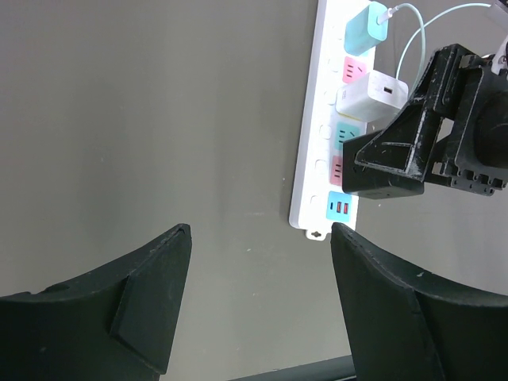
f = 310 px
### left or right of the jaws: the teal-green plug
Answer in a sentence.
With respect to the fingers, the teal-green plug is located on the right.

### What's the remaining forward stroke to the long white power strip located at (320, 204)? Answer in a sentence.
Measured along the approach axis, the fingertips are short of the long white power strip by 0.138 metres.

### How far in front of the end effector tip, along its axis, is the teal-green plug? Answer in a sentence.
Looking down the gripper's axis, the fingertips are behind the teal-green plug by 0.276 metres.

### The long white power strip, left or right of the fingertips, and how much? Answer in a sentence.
Seen from the wrist camera, the long white power strip is offset from the fingertips by 0.069 metres right.

